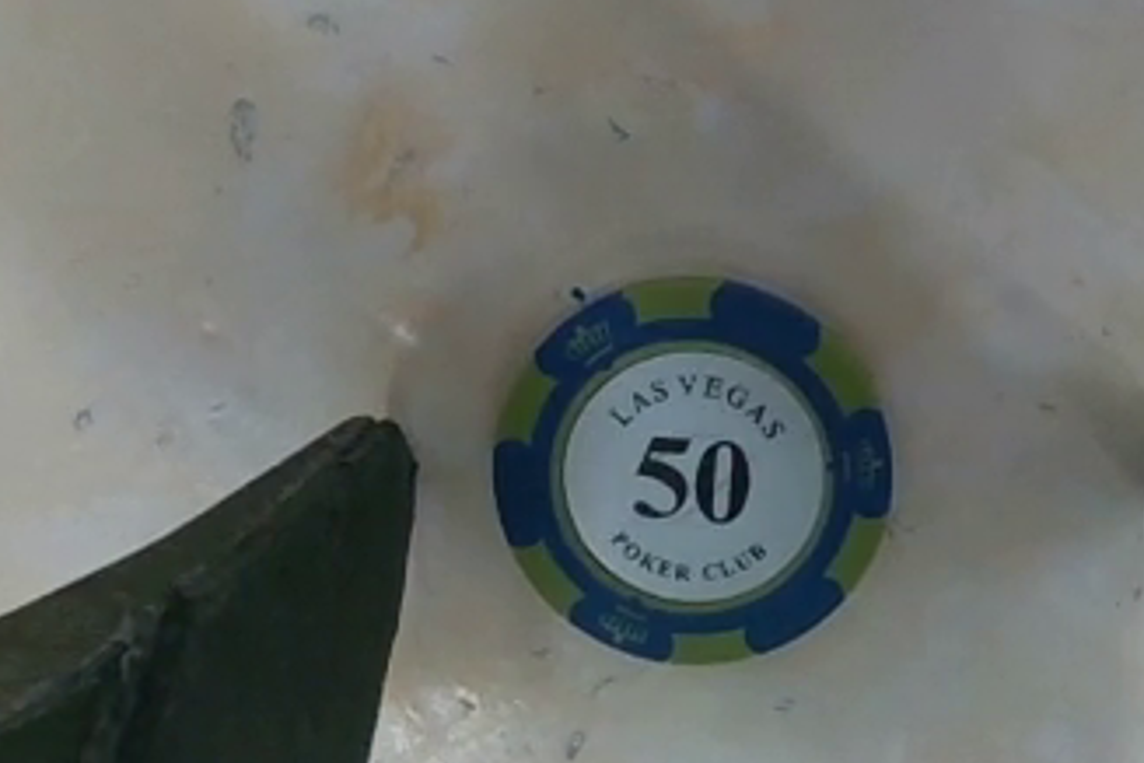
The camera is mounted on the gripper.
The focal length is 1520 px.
Prompt: Estimate the blue poker chip's real width, not how big it looks in the image.
Response: 4.0 centimetres

Prompt: what depth is the blue poker chip at
Response: 15.2 centimetres

